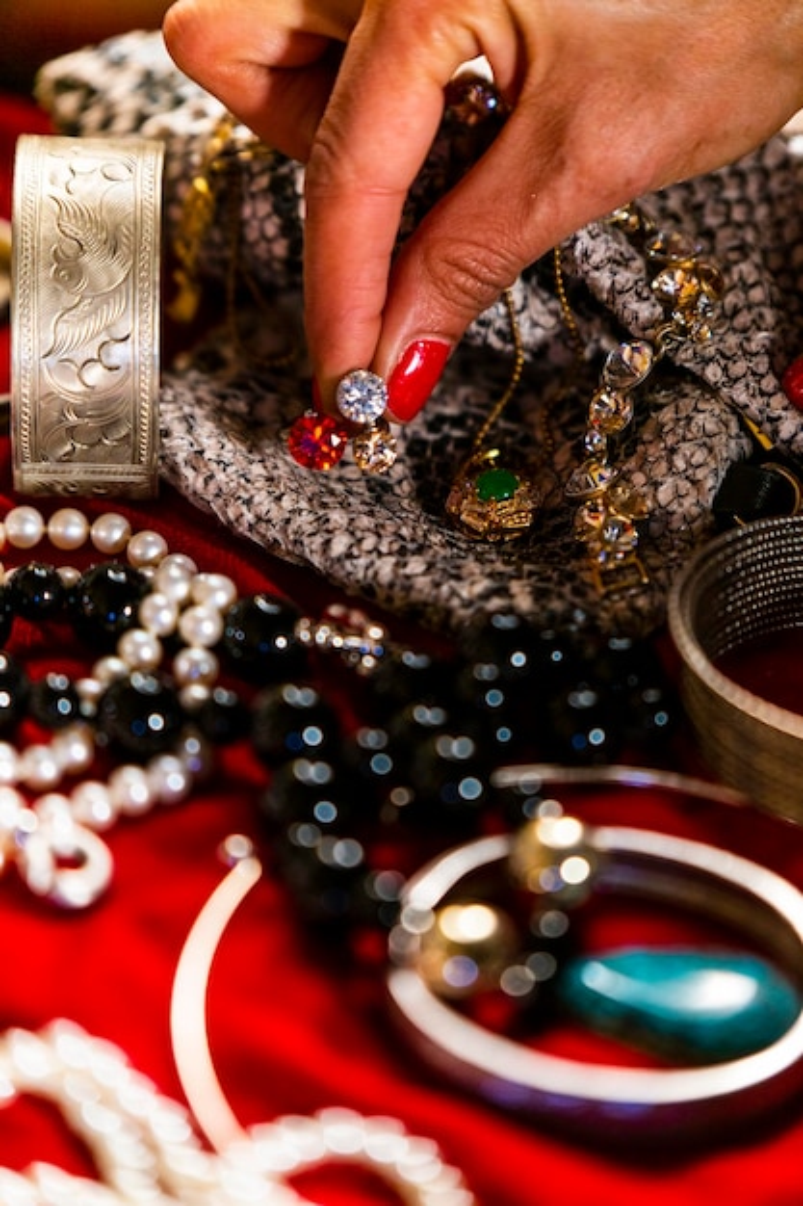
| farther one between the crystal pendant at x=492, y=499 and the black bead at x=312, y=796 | the crystal pendant |
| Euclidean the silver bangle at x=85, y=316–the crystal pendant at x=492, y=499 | 3.1 inches |
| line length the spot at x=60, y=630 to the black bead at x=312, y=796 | 2.8 inches |
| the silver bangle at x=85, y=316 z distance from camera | 15.0 inches |
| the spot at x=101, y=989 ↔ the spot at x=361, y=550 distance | 3.8 inches |
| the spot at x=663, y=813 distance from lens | 12.8 inches |
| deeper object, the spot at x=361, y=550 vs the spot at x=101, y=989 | the spot at x=361, y=550 |
